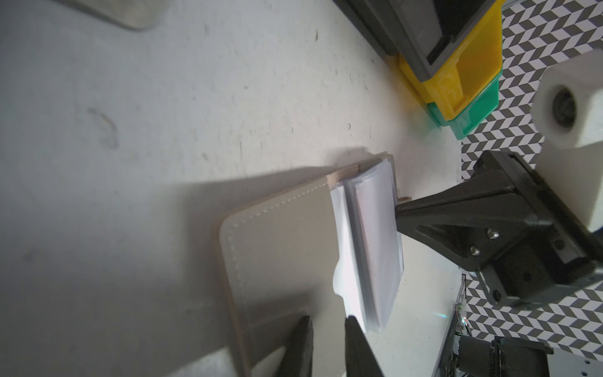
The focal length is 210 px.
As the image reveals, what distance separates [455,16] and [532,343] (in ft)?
1.591

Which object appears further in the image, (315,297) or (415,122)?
(415,122)

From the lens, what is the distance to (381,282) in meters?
0.139

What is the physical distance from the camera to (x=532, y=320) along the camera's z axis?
24.08 inches

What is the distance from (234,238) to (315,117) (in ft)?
0.222

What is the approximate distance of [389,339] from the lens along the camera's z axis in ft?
0.606

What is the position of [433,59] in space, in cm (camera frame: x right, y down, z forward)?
(8.3, -10.1, 15.6)

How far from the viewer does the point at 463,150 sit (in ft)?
2.214

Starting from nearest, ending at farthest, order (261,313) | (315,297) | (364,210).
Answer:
(261,313) → (315,297) → (364,210)

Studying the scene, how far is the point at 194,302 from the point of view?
63 millimetres

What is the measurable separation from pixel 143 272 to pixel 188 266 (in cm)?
1.0

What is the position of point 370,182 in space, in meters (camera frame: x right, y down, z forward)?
(0.030, -0.013, 0.128)

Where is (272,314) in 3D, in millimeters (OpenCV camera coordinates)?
(-18, 39, 79)

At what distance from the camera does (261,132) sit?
8.0 centimetres

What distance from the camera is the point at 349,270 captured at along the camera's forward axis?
0.121m

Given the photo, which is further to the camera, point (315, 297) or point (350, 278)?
point (350, 278)

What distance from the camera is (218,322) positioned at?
2.74 inches

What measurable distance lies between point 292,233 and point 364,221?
0.052m

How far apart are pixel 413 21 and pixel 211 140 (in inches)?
5.20

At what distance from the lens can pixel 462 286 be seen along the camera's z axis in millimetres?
612

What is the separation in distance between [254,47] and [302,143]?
38 millimetres

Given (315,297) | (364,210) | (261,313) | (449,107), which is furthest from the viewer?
(449,107)
